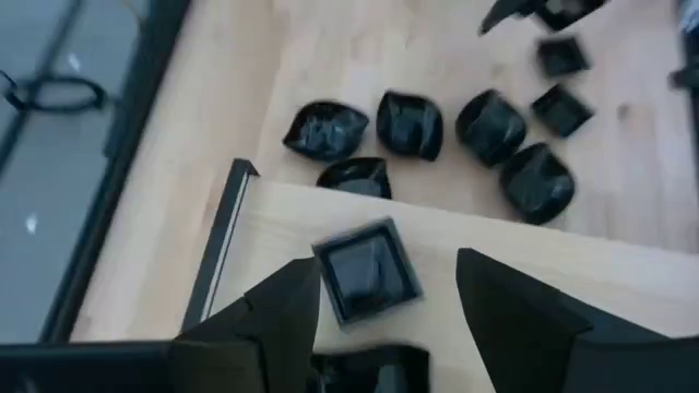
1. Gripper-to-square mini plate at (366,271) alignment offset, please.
left 1 mm and down 78 mm
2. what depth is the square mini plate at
approximately 252 mm
